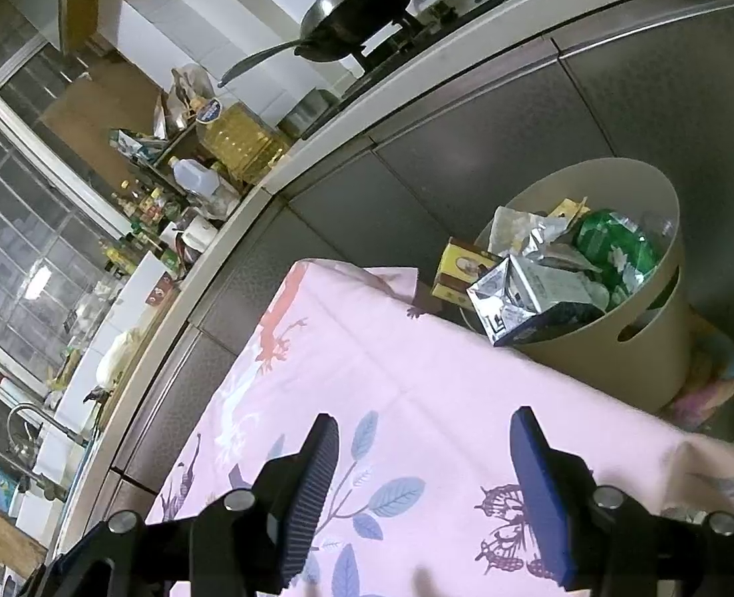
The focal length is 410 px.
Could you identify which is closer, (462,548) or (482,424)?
(462,548)

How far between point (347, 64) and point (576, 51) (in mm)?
1018

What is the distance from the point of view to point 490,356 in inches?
9.86

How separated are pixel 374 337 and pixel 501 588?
0.786ft

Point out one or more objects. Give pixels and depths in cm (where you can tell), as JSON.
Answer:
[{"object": "yellow box", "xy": [461, 265], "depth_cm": 34.8}, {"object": "green wrapper", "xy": [611, 246], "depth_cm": 27.9}, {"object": "beige bin", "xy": [672, 213]}, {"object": "crumpled silver foil carton", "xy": [524, 292], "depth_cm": 23.6}]

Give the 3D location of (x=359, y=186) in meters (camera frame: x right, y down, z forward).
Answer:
(-0.018, -0.222, 0.790)

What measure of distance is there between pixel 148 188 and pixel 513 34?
131.6 centimetres

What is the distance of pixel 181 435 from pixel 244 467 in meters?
0.50

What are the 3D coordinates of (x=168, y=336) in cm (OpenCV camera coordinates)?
(-44.3, 7.7, 82.1)

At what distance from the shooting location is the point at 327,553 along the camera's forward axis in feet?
0.84

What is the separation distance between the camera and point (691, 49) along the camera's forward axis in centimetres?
25.4

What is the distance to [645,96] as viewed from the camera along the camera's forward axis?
334 mm

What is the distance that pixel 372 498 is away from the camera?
260 mm

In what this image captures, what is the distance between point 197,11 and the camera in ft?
3.48

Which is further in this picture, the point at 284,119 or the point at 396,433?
the point at 284,119

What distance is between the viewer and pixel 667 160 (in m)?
0.38

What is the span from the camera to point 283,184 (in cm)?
91.1

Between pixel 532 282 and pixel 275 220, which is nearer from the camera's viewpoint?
pixel 532 282
